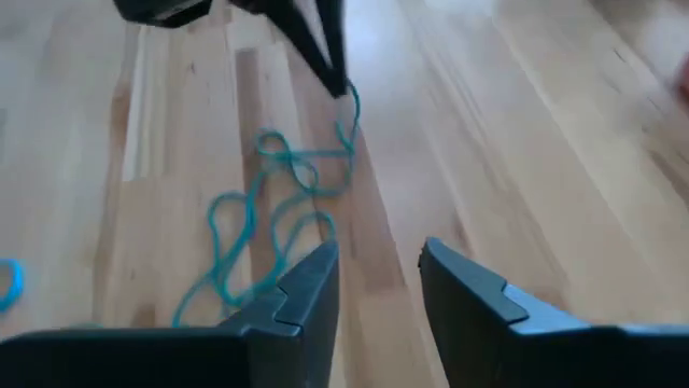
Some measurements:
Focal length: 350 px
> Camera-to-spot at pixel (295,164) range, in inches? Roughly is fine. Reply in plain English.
From the viewpoint of this photo, the spot at pixel (295,164) is 10 inches away.
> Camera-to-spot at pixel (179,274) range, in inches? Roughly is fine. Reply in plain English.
From the viewpoint of this photo, the spot at pixel (179,274) is 8 inches away.
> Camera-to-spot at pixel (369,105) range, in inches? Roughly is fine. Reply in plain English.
From the viewpoint of this photo, the spot at pixel (369,105) is 10 inches away.
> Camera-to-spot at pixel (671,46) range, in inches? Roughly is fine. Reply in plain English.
From the viewpoint of this photo, the spot at pixel (671,46) is 11 inches away.
